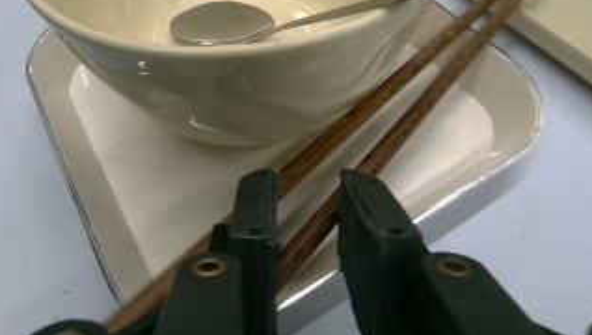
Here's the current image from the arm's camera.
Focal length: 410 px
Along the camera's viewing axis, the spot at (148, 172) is 14 cm out.
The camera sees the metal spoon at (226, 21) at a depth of 16 cm.
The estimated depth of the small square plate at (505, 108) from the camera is 15 cm.
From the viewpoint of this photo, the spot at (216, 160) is 15 cm away.
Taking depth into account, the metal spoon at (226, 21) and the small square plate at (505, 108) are 11 cm apart.
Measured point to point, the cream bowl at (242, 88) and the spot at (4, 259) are 11 cm apart.
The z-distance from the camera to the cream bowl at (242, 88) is 9 cm.
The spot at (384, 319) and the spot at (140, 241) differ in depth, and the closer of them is the spot at (384, 319).
